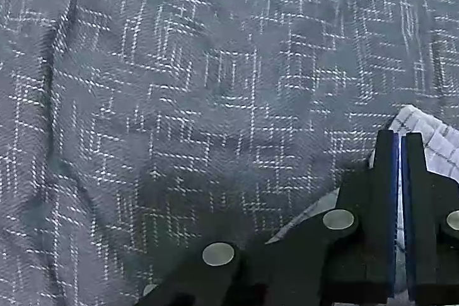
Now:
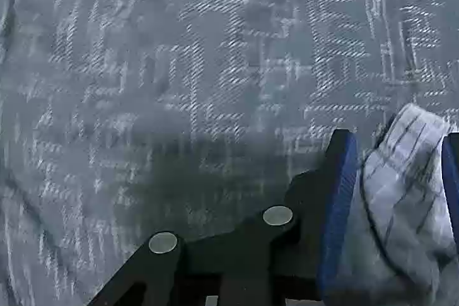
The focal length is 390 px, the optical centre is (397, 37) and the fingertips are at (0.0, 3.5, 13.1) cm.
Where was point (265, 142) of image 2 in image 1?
[314, 142]
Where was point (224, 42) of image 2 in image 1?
[281, 52]
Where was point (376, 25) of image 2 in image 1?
[410, 45]
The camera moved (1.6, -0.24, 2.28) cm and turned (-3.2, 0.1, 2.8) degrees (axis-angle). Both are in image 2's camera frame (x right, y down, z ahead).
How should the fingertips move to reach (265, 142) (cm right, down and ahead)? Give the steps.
Match in image 1: (314, 142)
Lens distortion: too large to triangulate
Depth ≈ 13.2 cm
Right of the camera ≈ -4.8 cm
Down from the camera ≈ 3.8 cm
From the fingertips = (right, down, depth) − fingertips = (-4.8, 3.8, 13.2) − (0.0, 3.5, 13.1) = (-4.8, 0.3, 0.1) cm
Between the fingers? maybe
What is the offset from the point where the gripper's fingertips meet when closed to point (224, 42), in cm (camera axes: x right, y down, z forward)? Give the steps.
Match in image 1: (281, 52)
Lens distortion: too large to triangulate
Depth ≈ 13.7 cm
Right of the camera ≈ -6.5 cm
Down from the camera ≈ 0.2 cm
From the fingertips = (right, down, depth) − fingertips = (-6.5, 0.2, 13.7) − (0.0, 3.5, 13.1) = (-6.5, -3.3, 0.6) cm
Between the fingers? no
